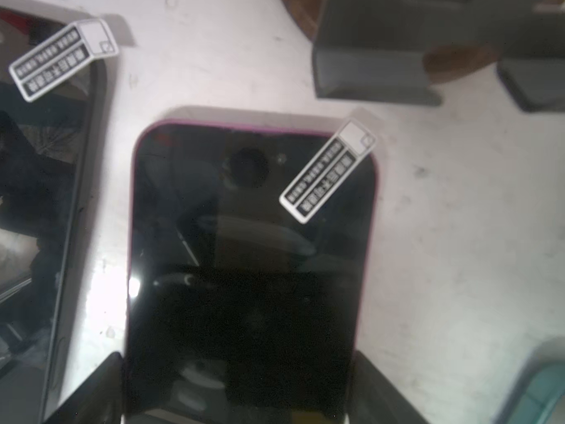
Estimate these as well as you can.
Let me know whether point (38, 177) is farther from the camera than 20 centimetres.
no

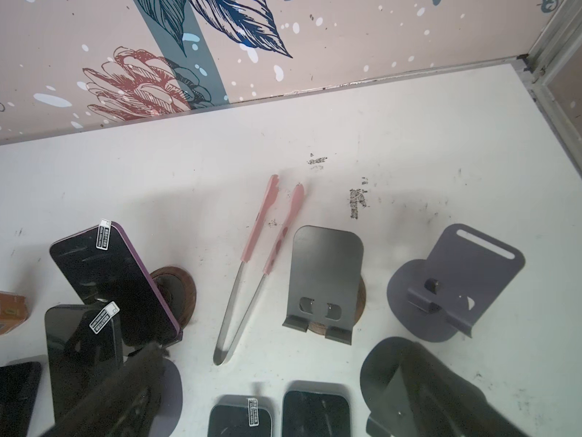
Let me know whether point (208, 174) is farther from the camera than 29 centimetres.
yes

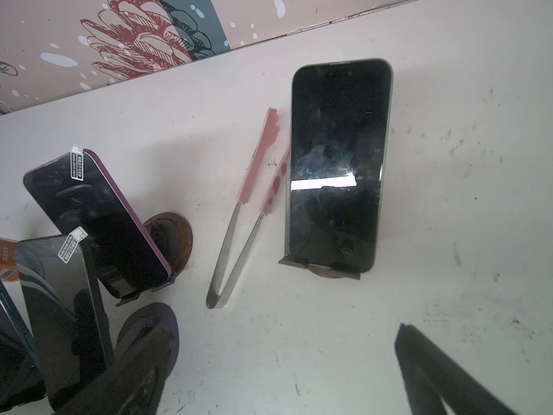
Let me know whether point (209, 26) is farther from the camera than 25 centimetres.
yes

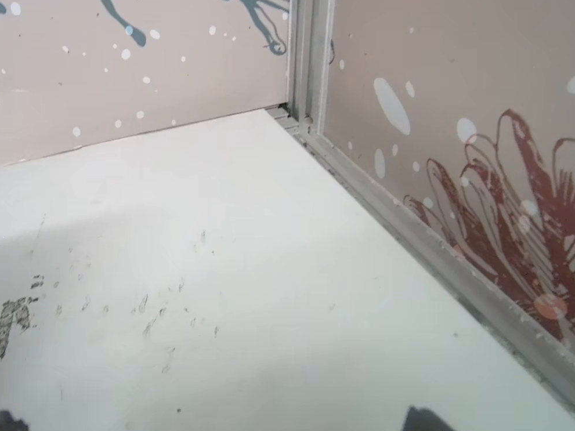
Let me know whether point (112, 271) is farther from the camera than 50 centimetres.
no

